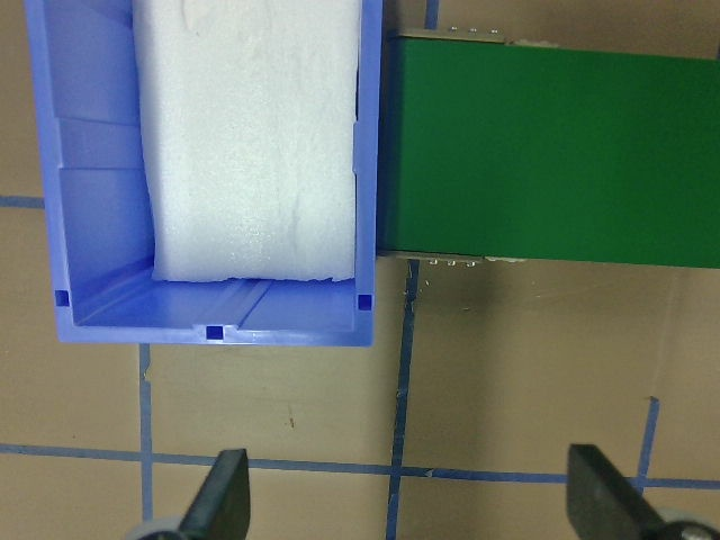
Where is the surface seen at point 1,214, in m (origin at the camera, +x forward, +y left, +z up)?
(0.454, 0.316, 0.051)

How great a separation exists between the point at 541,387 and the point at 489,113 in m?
0.264

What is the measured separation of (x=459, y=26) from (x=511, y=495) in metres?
0.435

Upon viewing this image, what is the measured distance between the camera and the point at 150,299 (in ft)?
1.286

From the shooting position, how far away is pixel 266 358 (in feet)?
1.586

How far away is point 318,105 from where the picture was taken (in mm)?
404

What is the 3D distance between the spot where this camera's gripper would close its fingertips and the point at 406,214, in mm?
246

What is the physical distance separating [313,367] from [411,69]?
10.71 inches

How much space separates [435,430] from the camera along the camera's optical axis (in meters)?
0.499

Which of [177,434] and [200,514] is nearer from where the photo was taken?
[200,514]

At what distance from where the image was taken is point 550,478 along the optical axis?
51.0cm

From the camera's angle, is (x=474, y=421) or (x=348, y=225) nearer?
(x=348, y=225)

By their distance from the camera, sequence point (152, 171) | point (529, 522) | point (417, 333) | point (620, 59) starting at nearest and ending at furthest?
point (620, 59) → point (152, 171) → point (417, 333) → point (529, 522)

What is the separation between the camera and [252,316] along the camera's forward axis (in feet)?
1.165

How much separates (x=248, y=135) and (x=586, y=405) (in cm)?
39.1

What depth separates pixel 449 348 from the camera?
48.2cm

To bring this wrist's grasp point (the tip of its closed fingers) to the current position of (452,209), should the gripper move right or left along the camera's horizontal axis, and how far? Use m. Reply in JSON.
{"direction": "right", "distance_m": 0.054}

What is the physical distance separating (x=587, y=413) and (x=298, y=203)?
335mm

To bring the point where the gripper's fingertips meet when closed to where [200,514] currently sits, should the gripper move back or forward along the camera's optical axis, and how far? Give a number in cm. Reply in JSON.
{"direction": "back", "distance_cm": 4.8}

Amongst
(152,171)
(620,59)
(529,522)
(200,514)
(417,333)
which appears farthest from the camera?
(529,522)

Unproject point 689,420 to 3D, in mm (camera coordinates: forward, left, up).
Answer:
(499, -313, -142)

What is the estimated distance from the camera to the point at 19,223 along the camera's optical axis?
456 mm

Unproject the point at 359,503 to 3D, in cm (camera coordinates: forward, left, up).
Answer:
(51.4, 0.4, -22.8)

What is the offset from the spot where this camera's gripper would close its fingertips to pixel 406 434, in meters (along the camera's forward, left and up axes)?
(0.339, -0.029, -0.098)

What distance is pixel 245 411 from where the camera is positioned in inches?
19.44

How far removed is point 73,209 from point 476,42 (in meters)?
0.289
